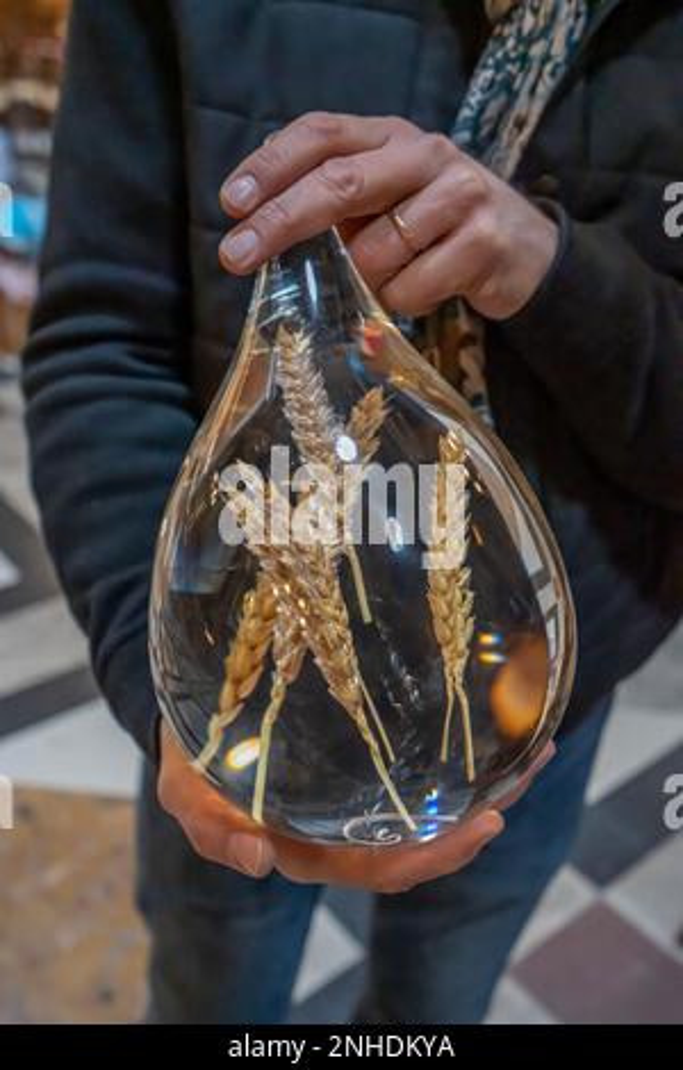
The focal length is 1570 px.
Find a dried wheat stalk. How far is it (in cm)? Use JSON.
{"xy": [319, 620], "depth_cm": 67.6}
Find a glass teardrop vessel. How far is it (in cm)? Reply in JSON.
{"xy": [351, 579], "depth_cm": 68.5}
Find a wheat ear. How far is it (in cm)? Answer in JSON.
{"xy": [451, 588], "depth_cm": 68.8}
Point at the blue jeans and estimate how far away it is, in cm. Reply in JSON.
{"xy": [408, 929], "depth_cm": 110.5}
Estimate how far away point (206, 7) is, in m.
0.76
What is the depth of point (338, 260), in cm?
65.7
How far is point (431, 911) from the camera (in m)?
1.09
